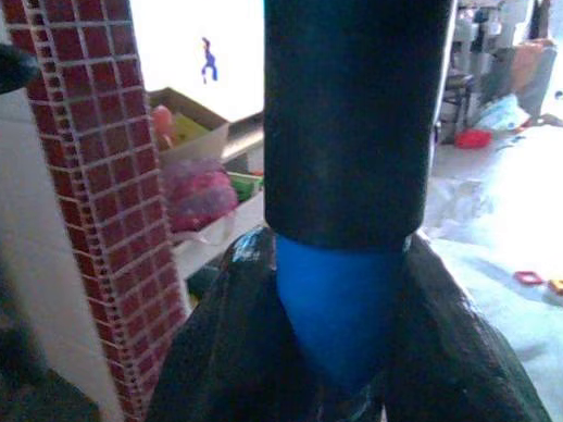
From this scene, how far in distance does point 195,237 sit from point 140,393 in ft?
1.113

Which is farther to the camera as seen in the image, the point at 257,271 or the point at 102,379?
the point at 102,379

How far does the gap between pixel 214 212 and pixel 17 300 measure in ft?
1.502

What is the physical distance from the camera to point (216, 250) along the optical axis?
1.086 metres

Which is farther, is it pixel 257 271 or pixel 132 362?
pixel 132 362

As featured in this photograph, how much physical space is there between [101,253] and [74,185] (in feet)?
0.422

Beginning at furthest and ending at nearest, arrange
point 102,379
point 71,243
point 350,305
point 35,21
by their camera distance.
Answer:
1. point 102,379
2. point 71,243
3. point 35,21
4. point 350,305

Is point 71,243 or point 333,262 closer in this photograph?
point 333,262

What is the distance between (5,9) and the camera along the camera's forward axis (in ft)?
1.868

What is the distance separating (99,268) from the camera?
2.444 ft

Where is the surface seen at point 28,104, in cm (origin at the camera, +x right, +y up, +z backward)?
(-35.1, 14.7, -63.4)

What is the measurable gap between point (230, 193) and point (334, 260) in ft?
3.468

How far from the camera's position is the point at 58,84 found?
62.9 centimetres

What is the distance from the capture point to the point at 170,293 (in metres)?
0.917

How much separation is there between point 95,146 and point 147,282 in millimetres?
283

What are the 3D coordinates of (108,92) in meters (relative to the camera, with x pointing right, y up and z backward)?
(-0.270, 0.184, -0.707)

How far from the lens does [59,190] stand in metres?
0.684

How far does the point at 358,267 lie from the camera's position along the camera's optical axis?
0.221ft

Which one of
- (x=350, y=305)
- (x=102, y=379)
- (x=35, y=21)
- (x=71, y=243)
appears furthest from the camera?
(x=102, y=379)

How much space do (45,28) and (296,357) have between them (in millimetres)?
669

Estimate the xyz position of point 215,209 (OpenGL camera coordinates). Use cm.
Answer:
(-15.7, 0.3, -107.3)

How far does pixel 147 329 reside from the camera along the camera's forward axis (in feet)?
2.857

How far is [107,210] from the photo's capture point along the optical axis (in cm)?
74.1
